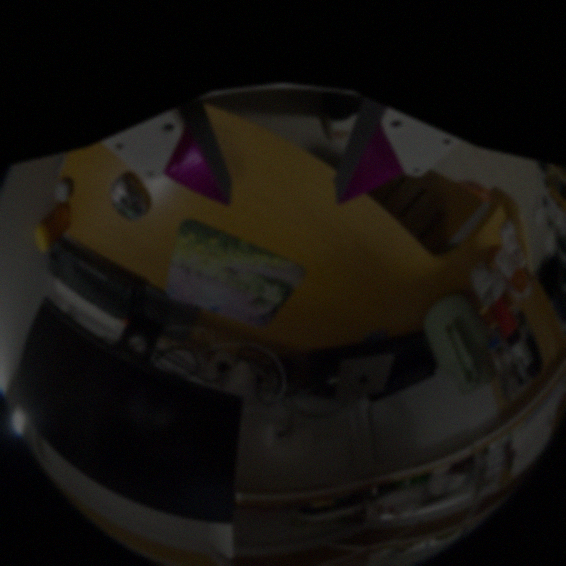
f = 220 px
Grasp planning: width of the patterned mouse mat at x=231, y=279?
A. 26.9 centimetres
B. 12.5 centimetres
A
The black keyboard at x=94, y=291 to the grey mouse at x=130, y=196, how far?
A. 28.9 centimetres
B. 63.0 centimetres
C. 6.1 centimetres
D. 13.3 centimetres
A
